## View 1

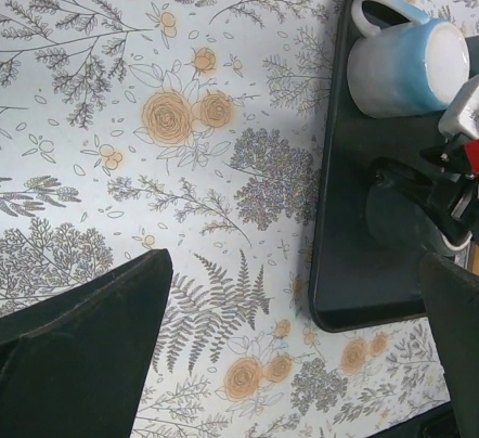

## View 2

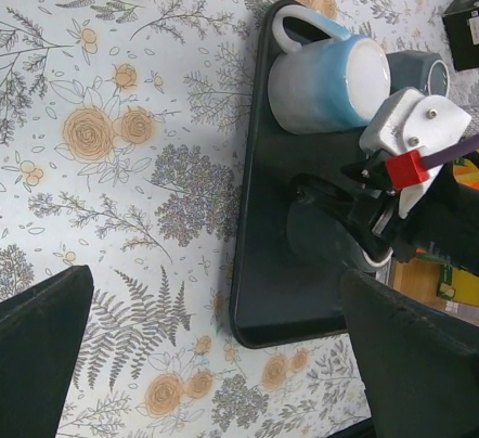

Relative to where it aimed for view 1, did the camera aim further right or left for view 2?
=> Right.
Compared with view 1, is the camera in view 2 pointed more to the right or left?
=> Right.
